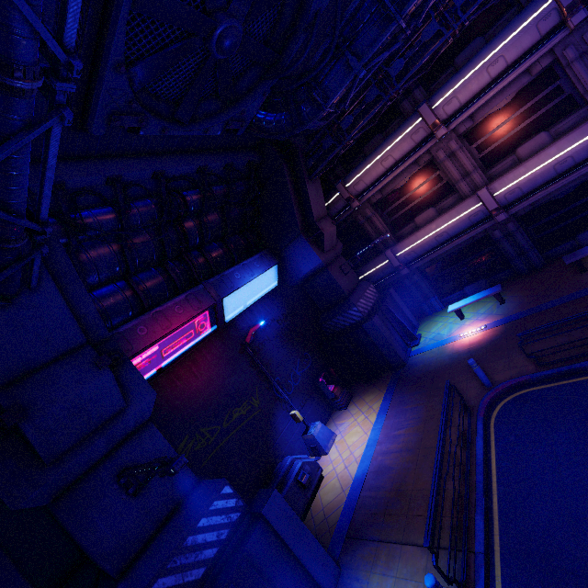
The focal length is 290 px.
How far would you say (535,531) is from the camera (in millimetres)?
5863

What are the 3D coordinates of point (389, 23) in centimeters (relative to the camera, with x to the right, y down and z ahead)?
(232, -660, 717)

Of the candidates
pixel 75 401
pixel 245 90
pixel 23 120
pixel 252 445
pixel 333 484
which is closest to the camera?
pixel 23 120

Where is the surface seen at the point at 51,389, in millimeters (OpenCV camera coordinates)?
(-4558, 1790, 5535)

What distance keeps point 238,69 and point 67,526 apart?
37.1 ft

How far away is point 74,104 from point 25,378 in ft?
16.9

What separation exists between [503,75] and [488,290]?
8.79m

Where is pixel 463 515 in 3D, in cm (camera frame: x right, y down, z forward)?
(386, 505, 670)

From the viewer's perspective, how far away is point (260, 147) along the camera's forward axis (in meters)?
13.9

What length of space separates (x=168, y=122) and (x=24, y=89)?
543 centimetres

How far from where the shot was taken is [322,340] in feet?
56.1

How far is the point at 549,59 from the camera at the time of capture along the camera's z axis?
11.2 m

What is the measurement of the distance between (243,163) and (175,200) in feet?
13.0

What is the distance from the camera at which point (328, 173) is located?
17.1 meters

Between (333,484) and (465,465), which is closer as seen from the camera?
(465,465)

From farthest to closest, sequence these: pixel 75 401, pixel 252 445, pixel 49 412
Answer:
pixel 252 445, pixel 75 401, pixel 49 412

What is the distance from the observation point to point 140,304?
414 inches

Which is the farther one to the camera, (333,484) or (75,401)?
(333,484)

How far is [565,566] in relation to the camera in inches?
204

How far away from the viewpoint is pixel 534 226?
13.8 m

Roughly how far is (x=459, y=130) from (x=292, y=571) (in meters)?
17.3

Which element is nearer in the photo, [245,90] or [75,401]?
[75,401]

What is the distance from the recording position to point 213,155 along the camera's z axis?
1159 cm
